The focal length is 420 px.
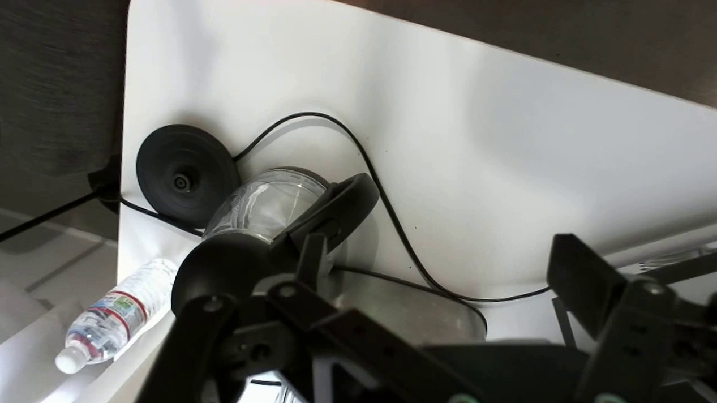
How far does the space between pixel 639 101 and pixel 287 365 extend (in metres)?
0.52

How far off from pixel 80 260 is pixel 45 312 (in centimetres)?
73.8

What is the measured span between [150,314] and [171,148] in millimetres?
235

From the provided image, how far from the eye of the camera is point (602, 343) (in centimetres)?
8.8

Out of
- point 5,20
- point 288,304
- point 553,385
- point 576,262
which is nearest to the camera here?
point 553,385

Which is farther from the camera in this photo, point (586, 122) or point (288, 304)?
point (586, 122)

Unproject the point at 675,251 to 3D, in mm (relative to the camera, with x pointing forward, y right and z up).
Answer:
(507, 387, -61)

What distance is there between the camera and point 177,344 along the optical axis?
9.3 cm

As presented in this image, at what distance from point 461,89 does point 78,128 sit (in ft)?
3.40

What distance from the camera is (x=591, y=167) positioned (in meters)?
0.51

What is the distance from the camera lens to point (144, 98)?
22.45 inches

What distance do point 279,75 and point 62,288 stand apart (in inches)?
60.96

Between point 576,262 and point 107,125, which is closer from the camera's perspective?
point 576,262

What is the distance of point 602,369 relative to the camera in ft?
0.25

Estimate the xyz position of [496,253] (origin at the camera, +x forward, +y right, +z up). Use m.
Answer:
(0.566, 0.188, -0.071)

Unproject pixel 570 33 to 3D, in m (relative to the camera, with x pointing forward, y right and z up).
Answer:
(1.151, 0.586, 0.464)

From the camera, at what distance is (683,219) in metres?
0.51

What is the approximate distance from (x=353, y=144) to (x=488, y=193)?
0.19 meters

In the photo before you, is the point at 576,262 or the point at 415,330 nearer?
the point at 576,262

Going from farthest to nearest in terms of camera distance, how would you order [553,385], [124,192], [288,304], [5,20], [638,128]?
[5,20]
[124,192]
[638,128]
[288,304]
[553,385]

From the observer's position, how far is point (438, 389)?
72 millimetres

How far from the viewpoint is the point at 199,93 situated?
555 millimetres

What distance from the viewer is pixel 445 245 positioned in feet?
1.88
